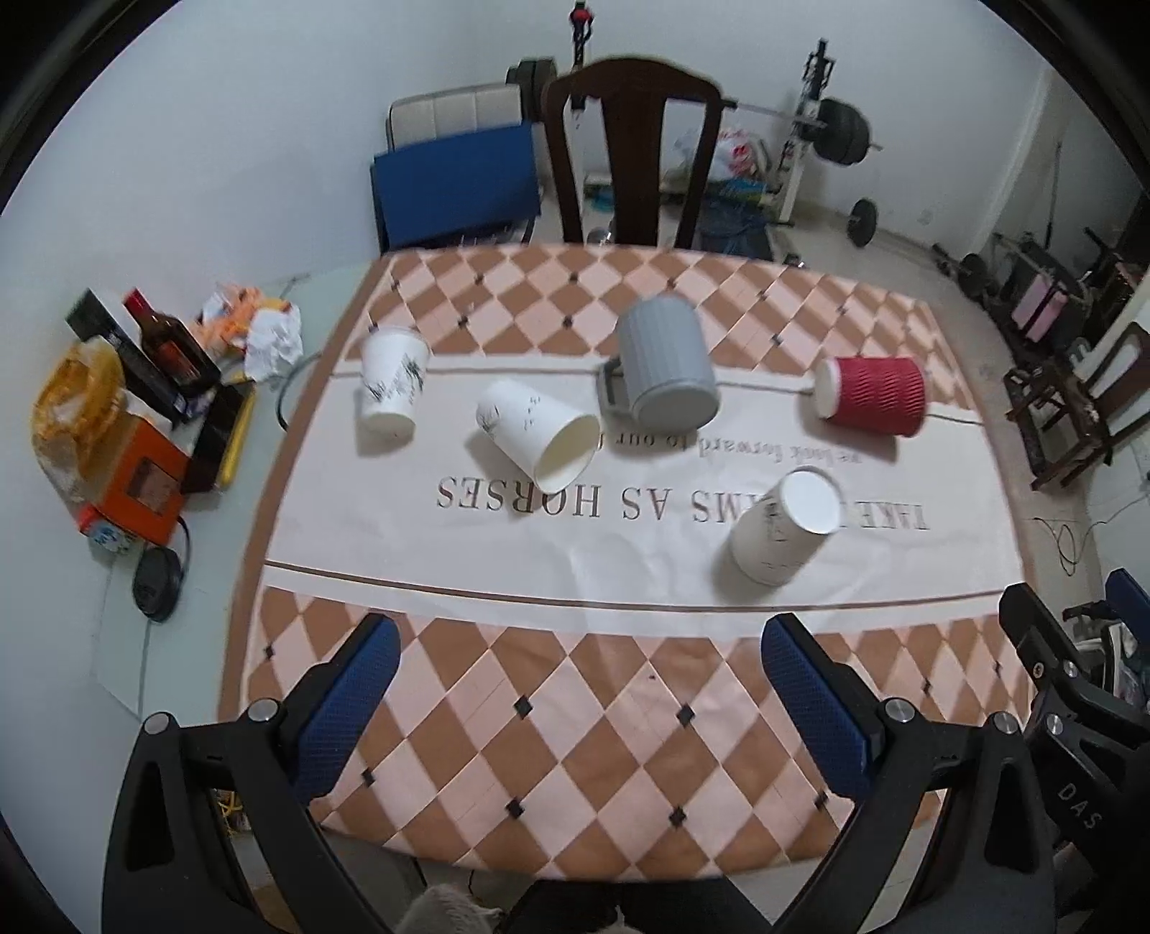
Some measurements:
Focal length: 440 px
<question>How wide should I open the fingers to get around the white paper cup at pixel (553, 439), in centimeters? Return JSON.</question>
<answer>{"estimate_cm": 6.1}</answer>
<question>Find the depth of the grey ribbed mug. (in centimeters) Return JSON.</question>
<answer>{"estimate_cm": 34.5}</answer>
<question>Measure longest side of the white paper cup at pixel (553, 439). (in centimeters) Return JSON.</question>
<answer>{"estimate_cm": 10.8}</answer>
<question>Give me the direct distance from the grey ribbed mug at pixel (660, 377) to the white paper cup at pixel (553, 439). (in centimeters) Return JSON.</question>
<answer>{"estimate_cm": 10.2}</answer>
